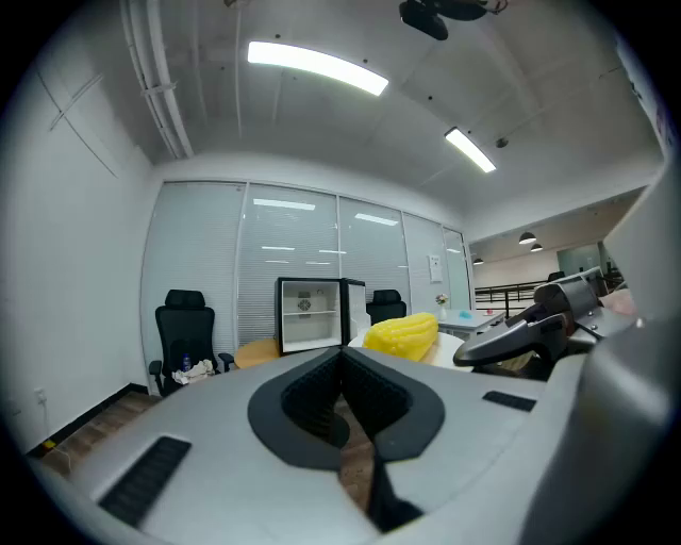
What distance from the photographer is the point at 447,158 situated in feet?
7.432

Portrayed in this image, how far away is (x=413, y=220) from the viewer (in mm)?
2425

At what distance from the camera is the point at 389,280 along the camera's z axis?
202.0 centimetres

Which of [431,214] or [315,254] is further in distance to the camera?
[431,214]

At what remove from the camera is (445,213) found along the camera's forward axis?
9.639ft

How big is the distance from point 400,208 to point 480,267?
308.4 cm

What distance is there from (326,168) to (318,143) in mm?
499

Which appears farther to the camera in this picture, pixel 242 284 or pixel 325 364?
pixel 242 284

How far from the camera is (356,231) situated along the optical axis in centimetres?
193.9

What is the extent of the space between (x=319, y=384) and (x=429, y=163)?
3598 mm

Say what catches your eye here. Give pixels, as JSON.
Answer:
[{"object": "corn", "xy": [402, 335]}]

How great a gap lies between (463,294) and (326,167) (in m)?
3.398

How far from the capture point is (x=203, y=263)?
1.227 meters

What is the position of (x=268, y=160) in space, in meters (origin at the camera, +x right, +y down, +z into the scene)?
(-0.877, -1.346, 1.633)

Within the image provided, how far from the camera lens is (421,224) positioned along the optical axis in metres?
2.514

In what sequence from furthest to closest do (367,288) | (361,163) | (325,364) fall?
1. (361,163)
2. (367,288)
3. (325,364)

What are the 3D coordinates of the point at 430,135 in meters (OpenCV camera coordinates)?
(1.453, -2.191, 1.942)

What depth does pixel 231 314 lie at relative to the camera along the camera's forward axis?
49.78 inches
